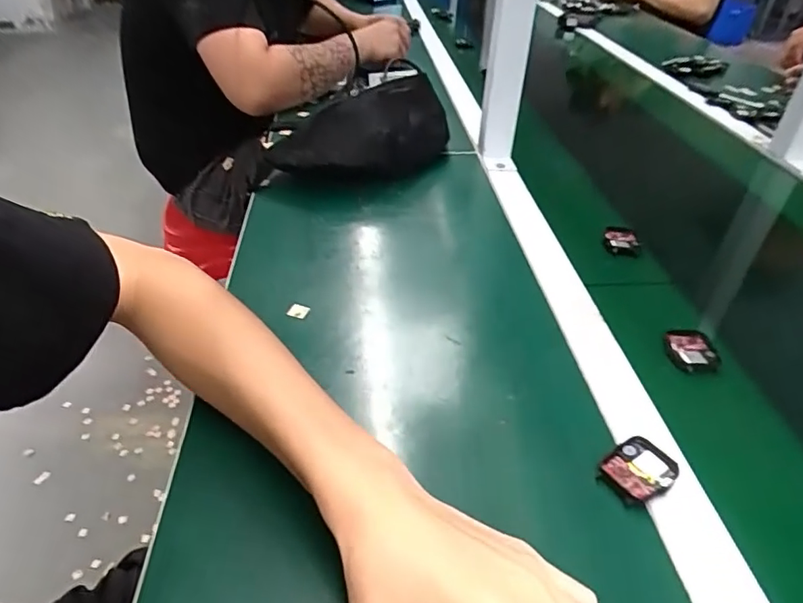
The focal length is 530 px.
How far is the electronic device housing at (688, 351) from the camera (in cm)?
44.4
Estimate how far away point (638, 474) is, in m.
0.339
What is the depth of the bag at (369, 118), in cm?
70.0
